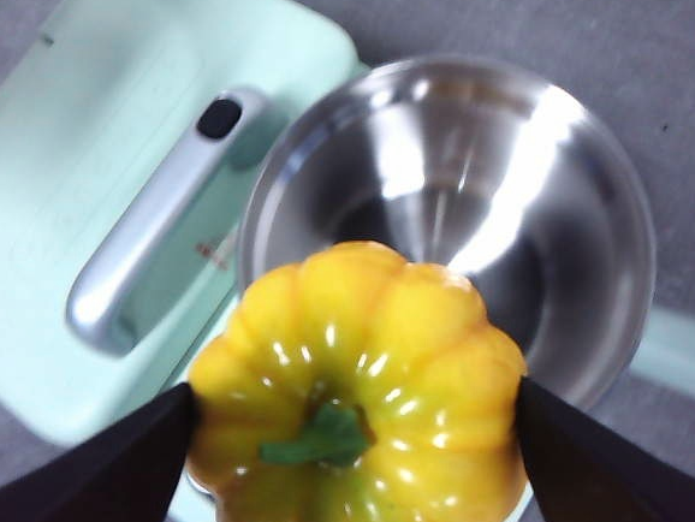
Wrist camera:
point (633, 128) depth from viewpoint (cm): 36
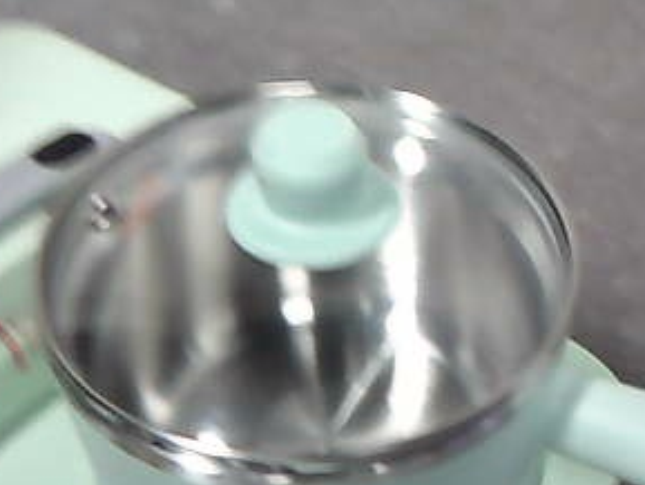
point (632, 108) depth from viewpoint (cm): 61
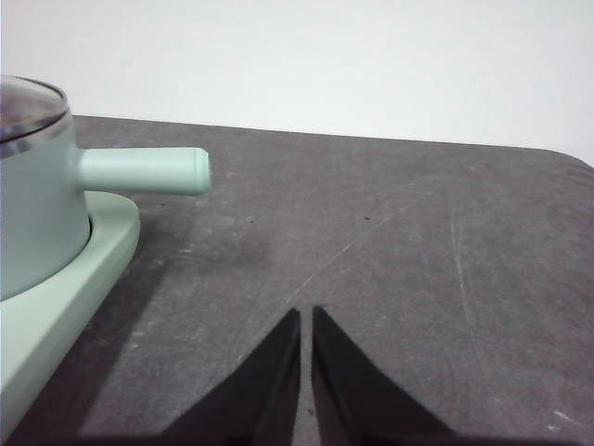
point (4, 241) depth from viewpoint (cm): 23
